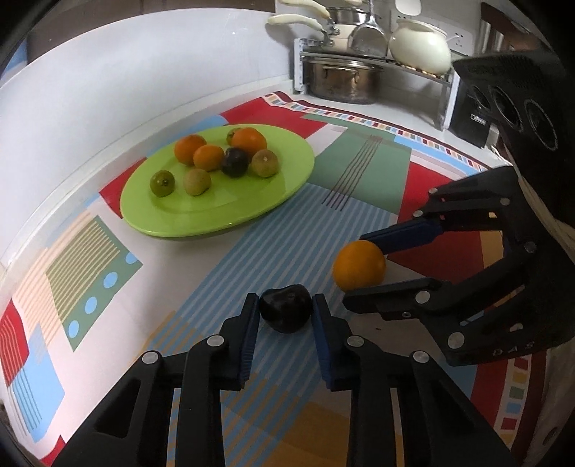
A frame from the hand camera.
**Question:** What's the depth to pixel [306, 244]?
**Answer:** about 16 cm

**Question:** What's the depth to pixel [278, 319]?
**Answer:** about 11 cm

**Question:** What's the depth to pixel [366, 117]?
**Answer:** about 37 cm

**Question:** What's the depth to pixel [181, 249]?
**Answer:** about 17 cm

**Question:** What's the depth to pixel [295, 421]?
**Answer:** about 9 cm

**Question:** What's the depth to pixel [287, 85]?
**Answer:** about 46 cm

